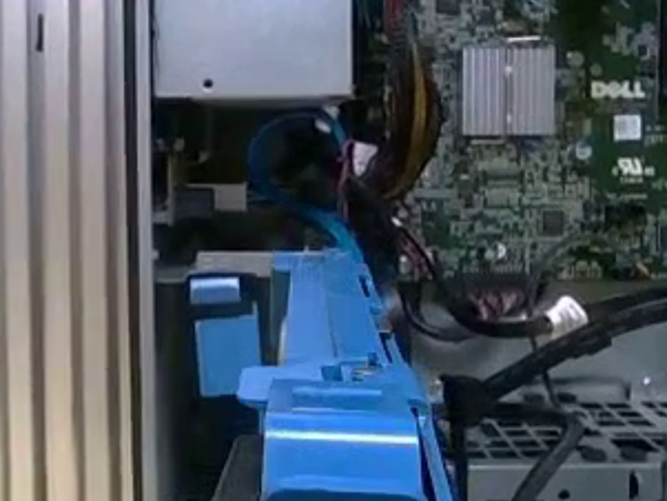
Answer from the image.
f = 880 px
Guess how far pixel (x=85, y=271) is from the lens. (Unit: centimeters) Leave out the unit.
43.8
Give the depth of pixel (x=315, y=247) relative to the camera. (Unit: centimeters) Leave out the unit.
34.9
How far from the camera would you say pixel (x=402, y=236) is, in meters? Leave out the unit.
0.424
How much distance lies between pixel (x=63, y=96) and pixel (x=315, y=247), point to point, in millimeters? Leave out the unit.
167
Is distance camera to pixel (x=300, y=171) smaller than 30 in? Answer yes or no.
yes
